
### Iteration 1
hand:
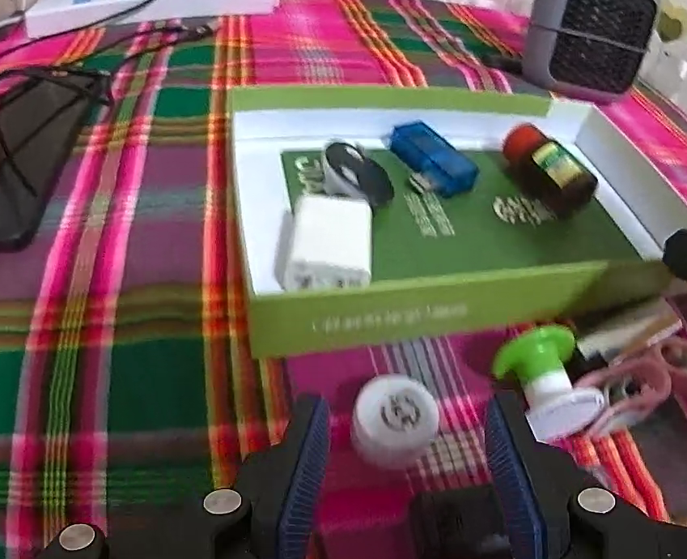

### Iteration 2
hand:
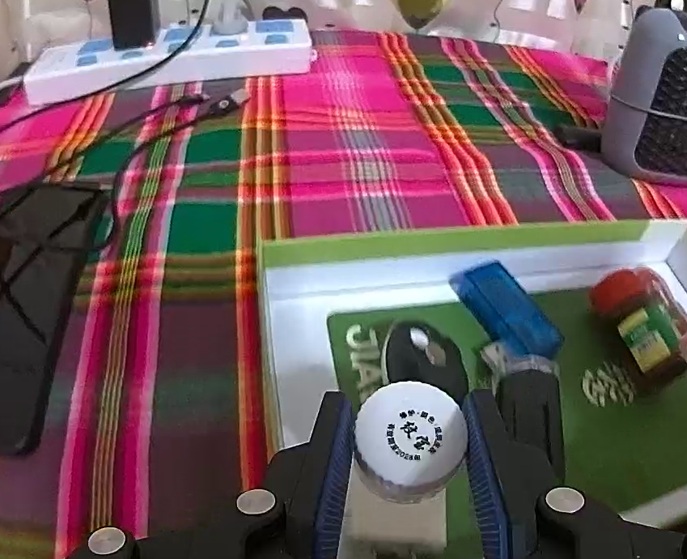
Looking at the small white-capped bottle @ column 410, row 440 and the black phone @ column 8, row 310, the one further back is the black phone.
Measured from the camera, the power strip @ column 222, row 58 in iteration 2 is 370 millimetres away.
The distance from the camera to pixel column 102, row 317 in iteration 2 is 216 millimetres.
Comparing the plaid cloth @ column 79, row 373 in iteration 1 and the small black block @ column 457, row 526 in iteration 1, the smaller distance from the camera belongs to the small black block.
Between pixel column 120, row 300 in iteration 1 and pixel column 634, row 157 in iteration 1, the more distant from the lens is pixel column 634, row 157 in iteration 1.
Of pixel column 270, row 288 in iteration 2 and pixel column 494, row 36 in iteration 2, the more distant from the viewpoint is pixel column 494, row 36 in iteration 2.
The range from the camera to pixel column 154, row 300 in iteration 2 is 222 millimetres.
